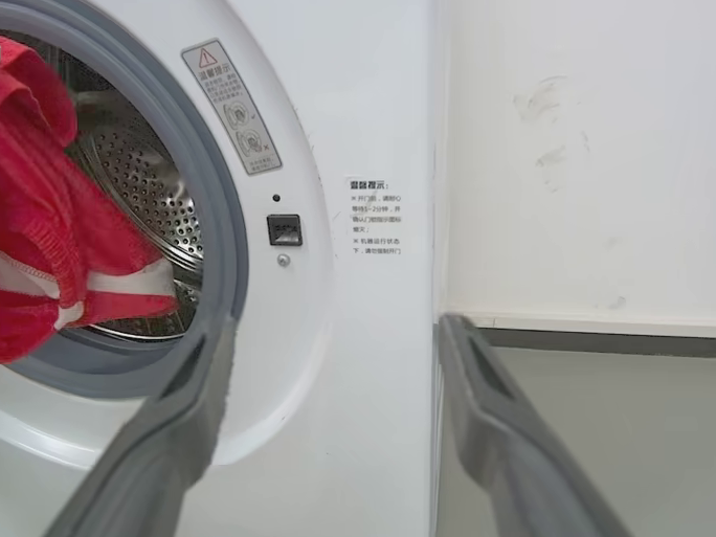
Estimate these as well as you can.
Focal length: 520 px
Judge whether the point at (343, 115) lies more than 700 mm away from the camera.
no
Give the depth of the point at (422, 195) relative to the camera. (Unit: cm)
30.0 cm
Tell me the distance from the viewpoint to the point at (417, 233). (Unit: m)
0.311 m
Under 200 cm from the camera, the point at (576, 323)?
yes
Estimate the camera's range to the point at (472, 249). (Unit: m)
0.958 m
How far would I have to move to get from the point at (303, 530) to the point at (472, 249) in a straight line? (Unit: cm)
62.6 cm
